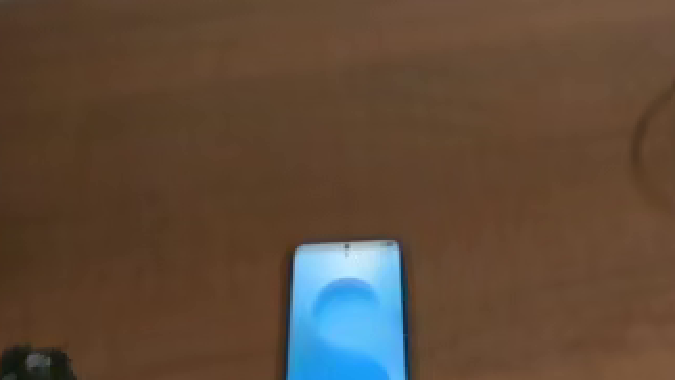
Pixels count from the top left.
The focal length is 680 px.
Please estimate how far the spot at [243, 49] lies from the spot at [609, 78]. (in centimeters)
30.8
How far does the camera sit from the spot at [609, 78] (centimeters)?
53.5
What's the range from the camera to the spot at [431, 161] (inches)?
19.9
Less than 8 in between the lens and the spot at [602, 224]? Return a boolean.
false
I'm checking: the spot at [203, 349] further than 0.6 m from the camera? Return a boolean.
false
